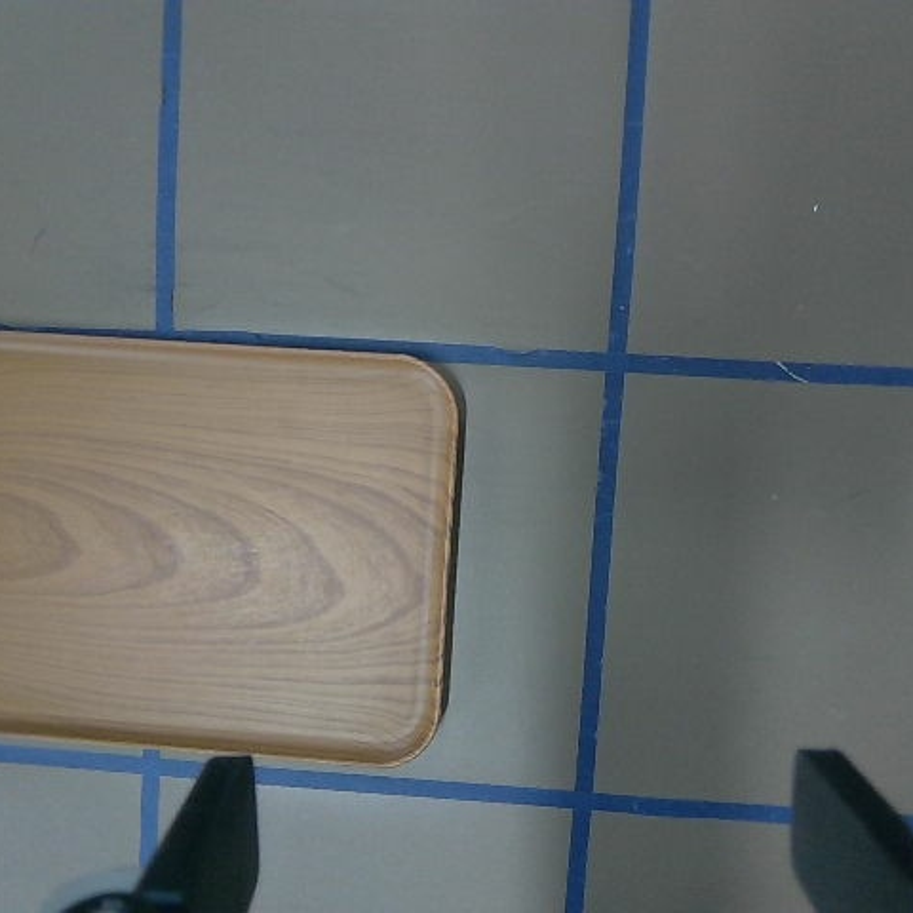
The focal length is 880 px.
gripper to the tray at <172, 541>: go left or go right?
Left
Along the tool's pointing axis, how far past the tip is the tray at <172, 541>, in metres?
0.326 m
